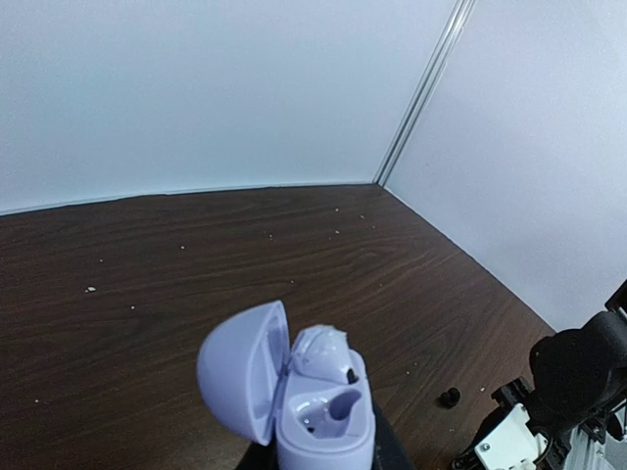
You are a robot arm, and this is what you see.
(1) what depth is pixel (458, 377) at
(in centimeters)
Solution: Maybe 39.7 centimeters.
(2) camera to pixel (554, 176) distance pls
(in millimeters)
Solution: That's 619 millimeters.
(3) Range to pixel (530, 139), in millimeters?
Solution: 644 millimeters or so.
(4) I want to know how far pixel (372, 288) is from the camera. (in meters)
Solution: The camera is 0.493 meters from pixel (372, 288).
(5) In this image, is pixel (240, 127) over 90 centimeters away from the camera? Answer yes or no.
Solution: no
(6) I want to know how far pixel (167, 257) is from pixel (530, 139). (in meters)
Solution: Approximately 0.778 meters.
